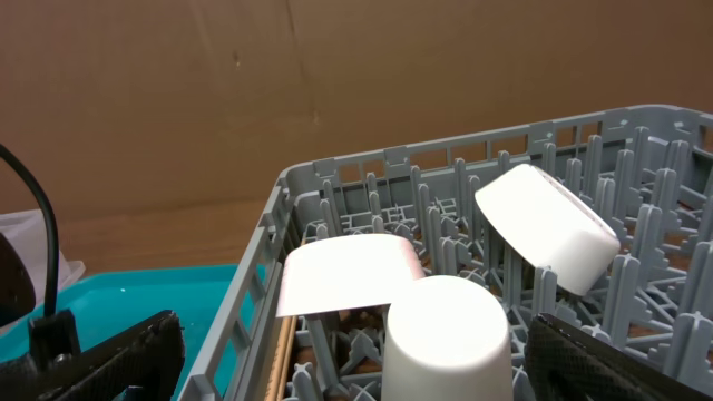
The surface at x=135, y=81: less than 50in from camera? Yes.
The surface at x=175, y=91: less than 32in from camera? Yes.
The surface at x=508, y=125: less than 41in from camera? Yes.
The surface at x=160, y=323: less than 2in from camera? No.
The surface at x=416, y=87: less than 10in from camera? No.
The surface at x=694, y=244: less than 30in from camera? Yes.
